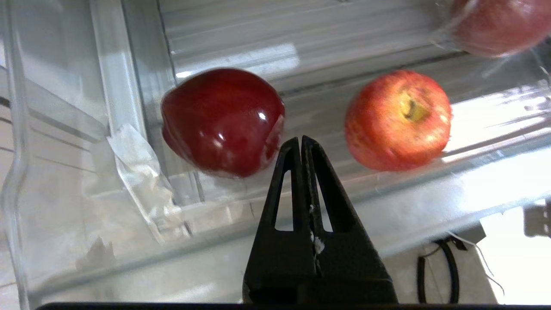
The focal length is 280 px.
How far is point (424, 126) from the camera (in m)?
0.185
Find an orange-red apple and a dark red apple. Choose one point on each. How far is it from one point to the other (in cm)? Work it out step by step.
Orange-red apple: at (398, 119), depth ~ 18.6 cm
Dark red apple: at (223, 121), depth ~ 17.7 cm
Difference in the image plane ~ 11.4 cm
Depth difference = 18.6 - 17.7 = 0.9 cm
Straight-line distance = sqrt(difference in the image plane**2 + depth difference**2) = sqrt(11.4**2 + 0.9**2) = 11.4 cm
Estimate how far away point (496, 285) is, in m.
1.042
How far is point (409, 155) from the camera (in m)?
0.185
